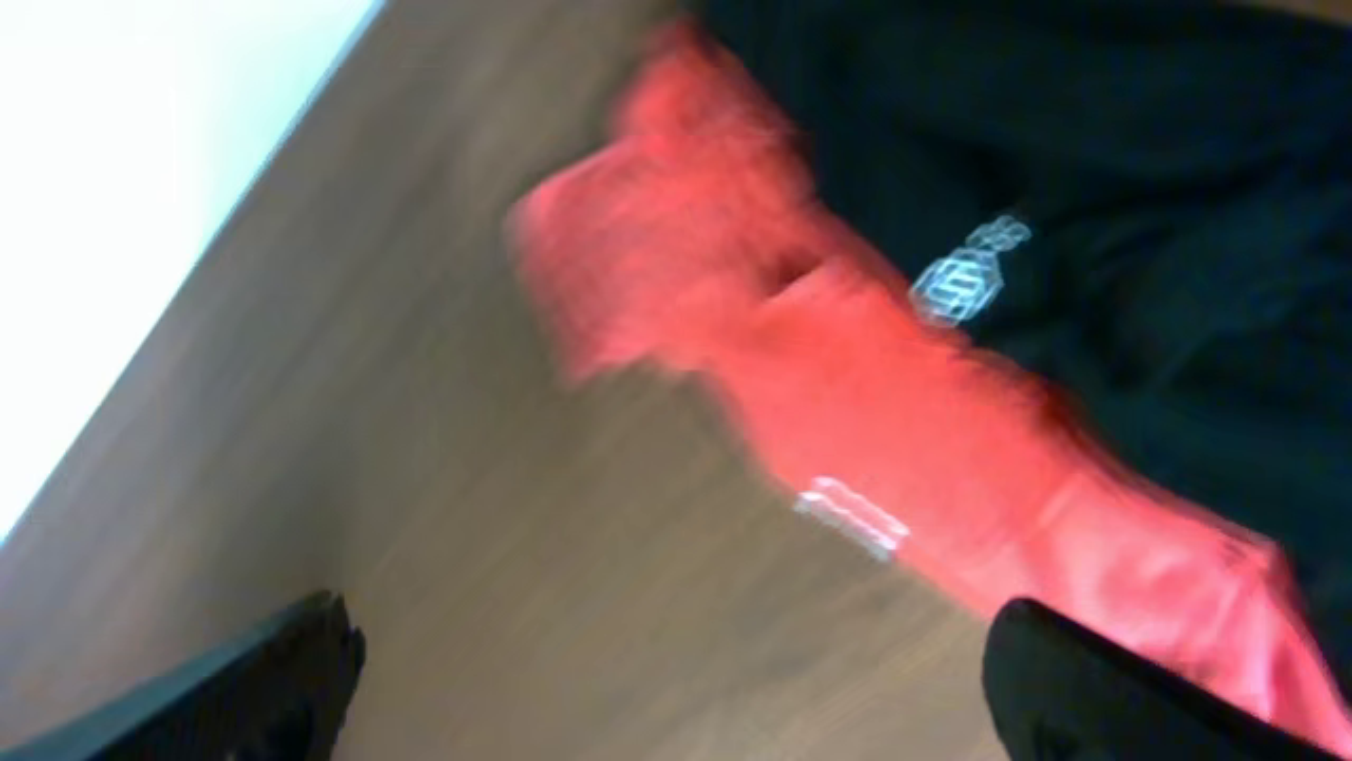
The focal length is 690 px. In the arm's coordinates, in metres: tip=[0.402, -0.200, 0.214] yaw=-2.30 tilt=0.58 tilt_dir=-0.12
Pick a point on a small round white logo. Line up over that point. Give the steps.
Small round white logo: pixel (970, 271)
Spot straight below the gripper: (838, 483)
Offset right in the image ≈ 0.048 m
Offset up in the image ≈ 0.079 m
Image right, in the arm's axes = (cos(yaw), sin(yaw)) = (cos(-2.30), sin(-2.30)) = (-0.666, -0.746)
Image up, in the arm's axes = (-sin(yaw), cos(yaw)) = (0.746, -0.666)
Move = offset right × image right + offset up × image up = 0.048 × (-0.666, -0.746) + 0.079 × (0.746, -0.666) = (0.027, -0.088) m
Target = tip + move = (0.402, -0.200) + (0.027, -0.088) = (0.429, -0.288) m
Length of the move = √(0.027² + (-0.088)²) = 0.092 m
Lined up before moving (within 0.02 m)? 0.092 ≥ 0.02, so no
